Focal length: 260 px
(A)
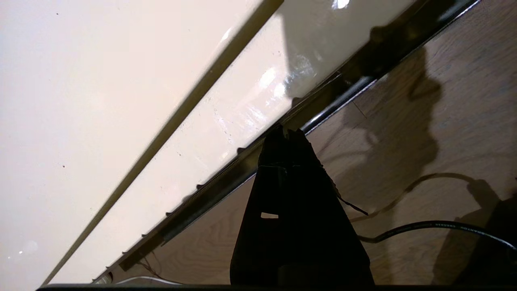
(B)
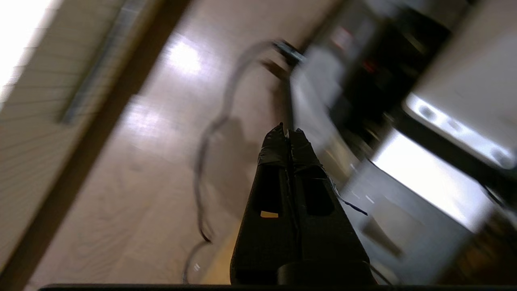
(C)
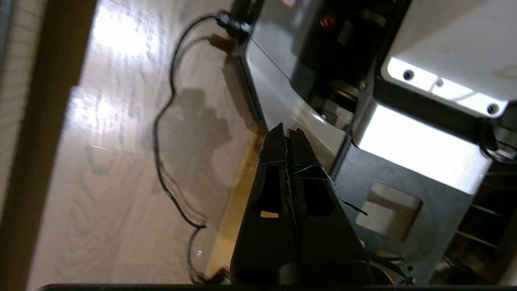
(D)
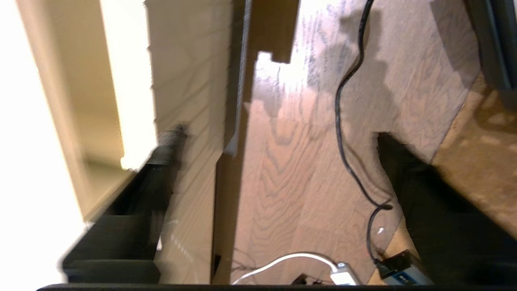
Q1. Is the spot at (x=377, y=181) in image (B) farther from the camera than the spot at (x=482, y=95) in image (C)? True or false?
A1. true

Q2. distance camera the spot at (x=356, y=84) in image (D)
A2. about 52.1 centimeters

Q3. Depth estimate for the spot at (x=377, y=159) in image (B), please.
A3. about 33.4 centimeters

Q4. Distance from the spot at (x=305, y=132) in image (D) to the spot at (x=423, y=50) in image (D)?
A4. about 26.4 centimeters

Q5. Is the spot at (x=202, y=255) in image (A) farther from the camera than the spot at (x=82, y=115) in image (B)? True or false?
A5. true

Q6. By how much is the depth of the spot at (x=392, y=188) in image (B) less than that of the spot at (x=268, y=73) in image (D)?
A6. 21.4 centimeters

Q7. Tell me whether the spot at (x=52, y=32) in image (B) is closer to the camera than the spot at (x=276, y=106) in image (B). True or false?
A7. true

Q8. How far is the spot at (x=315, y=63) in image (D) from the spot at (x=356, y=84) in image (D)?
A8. about 8.9 centimeters

